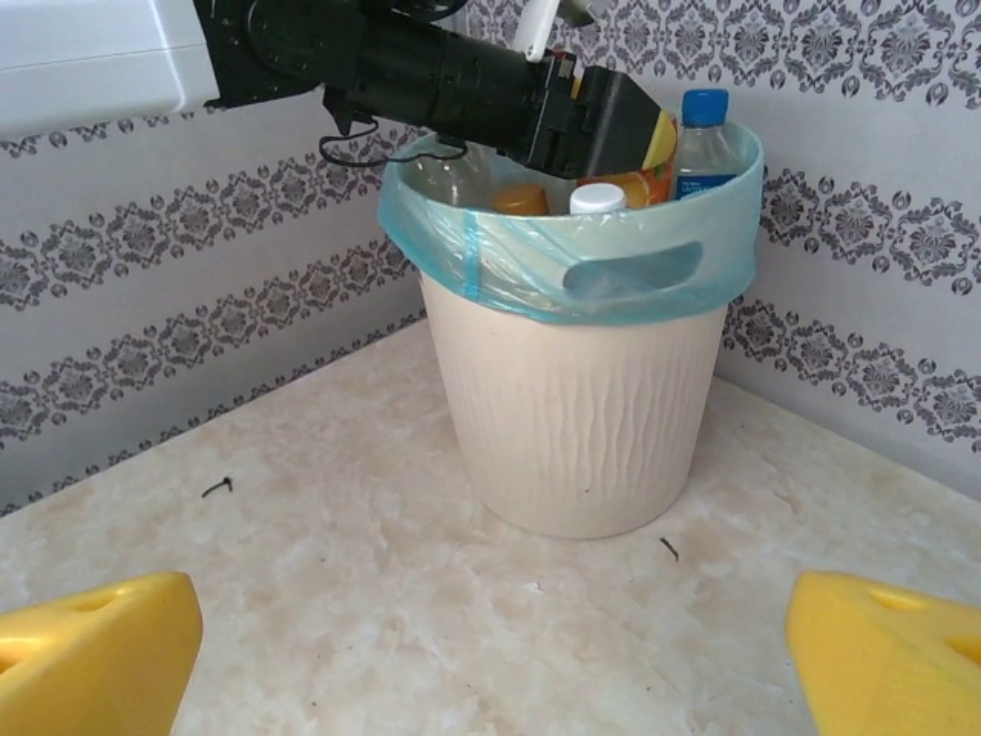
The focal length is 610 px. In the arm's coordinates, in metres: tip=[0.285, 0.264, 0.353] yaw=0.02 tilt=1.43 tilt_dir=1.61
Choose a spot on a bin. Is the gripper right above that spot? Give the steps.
Bin: at (577, 325)
Going straight down, the gripper lands: below the image
Error right in the image ≈ 0.044 m
Error up in the image ≈ 0.266 m
Image right, in the arm's axes = (cos(yaw), sin(yaw)) = (cos(0.02), sin(0.02)) = (1.000, 0.020)
Image up, in the arm's axes = (-sin(yaw), cos(yaw)) = (-0.020, 1.000)
Move = error right · image right + error up · image up = 0.044 · (1.000, 0.020) + 0.266 · (-0.020, 1.000) = (0.039, 0.267) m
Goal = tip + move = (0.285, 0.264) + (0.039, 0.267) = (0.324, 0.531) m
Length of the move = √(0.039² + 0.267²) = 0.270 m
Lined up (within 0.02 m)? 0.270 ≥ 0.02, so no
